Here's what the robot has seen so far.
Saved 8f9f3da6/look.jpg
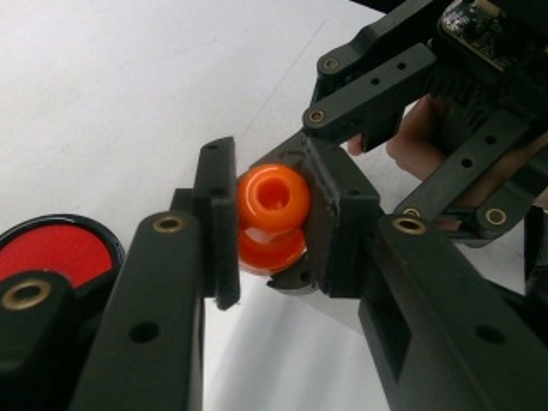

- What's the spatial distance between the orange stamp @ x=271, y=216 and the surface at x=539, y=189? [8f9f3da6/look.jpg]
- distance from the orange stamp @ x=271, y=216 to the surface at x=539, y=189 is roughly 7.7 cm
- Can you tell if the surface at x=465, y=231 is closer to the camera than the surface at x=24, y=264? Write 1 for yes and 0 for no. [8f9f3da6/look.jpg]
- 1
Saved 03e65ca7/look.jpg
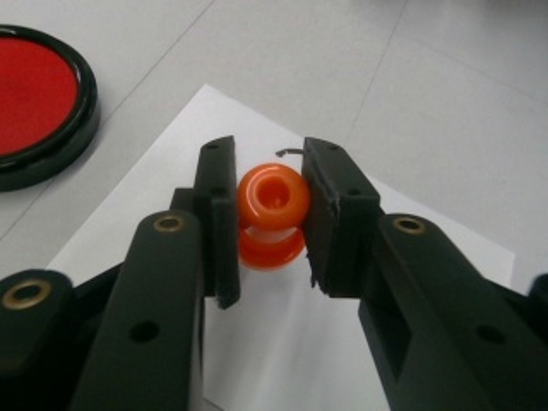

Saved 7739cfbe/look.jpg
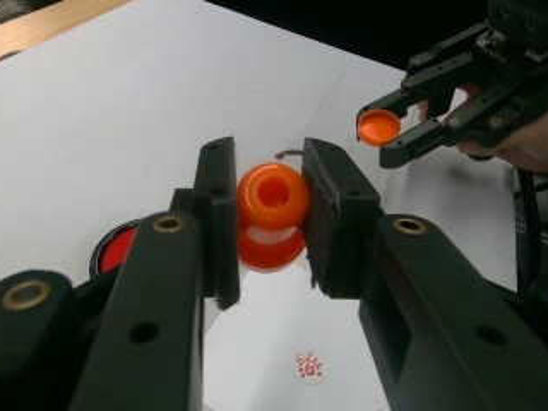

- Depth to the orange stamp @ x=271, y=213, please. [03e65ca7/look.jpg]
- Looking through the camera, the orange stamp @ x=271, y=213 is about 9.7 cm away.
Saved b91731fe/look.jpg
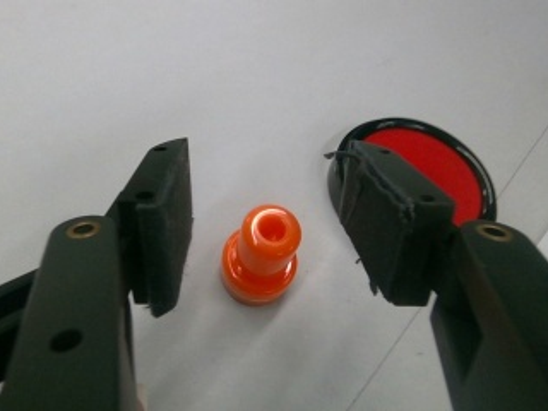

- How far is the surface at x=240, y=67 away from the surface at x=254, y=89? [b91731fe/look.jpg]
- distance from the surface at x=240, y=67 to the surface at x=254, y=89 is roughly 1.7 cm
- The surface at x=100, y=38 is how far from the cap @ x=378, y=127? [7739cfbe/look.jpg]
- Going straight from the cap @ x=378, y=127 to the surface at x=100, y=38 covers 33.7 cm.
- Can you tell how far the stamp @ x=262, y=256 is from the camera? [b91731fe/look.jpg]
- The range from the camera to the stamp @ x=262, y=256 is 10.8 cm.
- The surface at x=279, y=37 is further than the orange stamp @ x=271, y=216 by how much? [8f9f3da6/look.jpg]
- The extra depth of the surface at x=279, y=37 over the orange stamp @ x=271, y=216 is 24.2 cm.
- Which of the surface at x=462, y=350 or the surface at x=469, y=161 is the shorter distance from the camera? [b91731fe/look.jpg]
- Weighing the surface at x=462, y=350 against the surface at x=469, y=161 for camera distance, the nearer is the surface at x=462, y=350.
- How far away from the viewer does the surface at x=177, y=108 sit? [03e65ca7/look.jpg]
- The depth at the surface at x=177, y=108 is 15.4 cm.
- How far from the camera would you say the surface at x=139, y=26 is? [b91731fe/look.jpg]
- The distance from the camera to the surface at x=139, y=26 is 19.6 cm.
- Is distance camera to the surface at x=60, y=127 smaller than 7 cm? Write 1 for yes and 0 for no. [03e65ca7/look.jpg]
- 0
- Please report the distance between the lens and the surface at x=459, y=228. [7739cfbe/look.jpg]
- The camera's distance to the surface at x=459, y=228 comes out to 31.7 cm.
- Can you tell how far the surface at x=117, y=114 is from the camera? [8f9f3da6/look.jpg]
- Judging by eye, the surface at x=117, y=114 is 24.3 cm from the camera.
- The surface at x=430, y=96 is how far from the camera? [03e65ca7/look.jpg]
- In camera coordinates, the surface at x=430, y=96 has a depth of 19.6 cm.
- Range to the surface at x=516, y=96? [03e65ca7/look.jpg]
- The surface at x=516, y=96 lies at roughly 21.3 cm from the camera.
